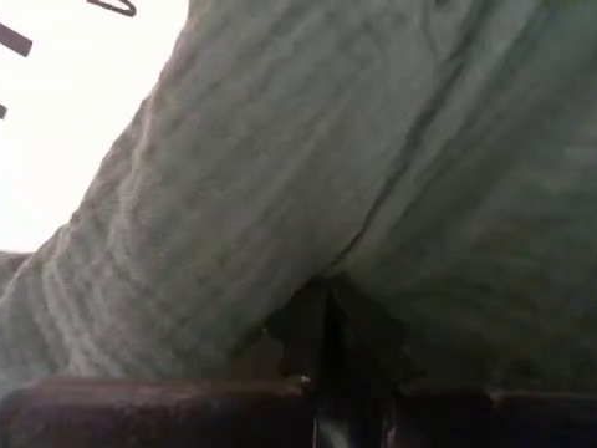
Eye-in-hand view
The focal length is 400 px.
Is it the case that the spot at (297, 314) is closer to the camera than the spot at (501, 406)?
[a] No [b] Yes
[a]

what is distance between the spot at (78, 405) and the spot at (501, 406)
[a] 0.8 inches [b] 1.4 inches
[b]

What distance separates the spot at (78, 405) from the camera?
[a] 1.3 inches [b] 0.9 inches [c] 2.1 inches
[a]

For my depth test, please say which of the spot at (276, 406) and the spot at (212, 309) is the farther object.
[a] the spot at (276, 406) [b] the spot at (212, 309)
[b]

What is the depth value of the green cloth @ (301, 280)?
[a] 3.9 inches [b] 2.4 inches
[a]

